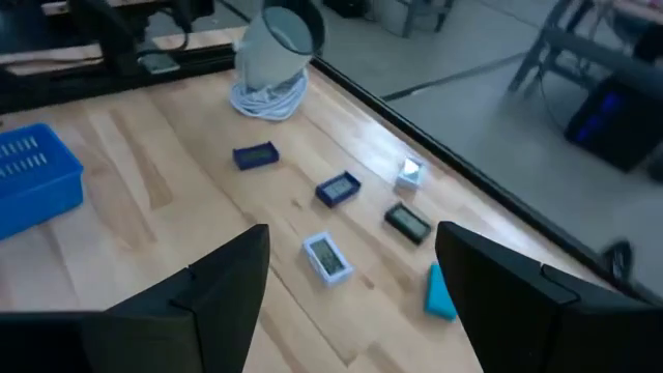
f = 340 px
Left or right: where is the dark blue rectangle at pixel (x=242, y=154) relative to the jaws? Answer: Left.
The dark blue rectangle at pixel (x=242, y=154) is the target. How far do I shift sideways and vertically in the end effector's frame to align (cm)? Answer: 14.0 centimeters left; 7.9 centimeters down.
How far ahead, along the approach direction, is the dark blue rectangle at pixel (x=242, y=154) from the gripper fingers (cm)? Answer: 38.7 centimeters.
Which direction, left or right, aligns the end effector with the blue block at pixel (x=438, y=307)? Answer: Right.
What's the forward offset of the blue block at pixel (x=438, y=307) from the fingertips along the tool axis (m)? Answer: 0.210 meters.
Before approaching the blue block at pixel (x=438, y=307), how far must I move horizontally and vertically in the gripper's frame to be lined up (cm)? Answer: 11.1 centimeters right; 20.6 centimeters down.
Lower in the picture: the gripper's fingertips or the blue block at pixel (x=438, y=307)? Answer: The blue block at pixel (x=438, y=307).
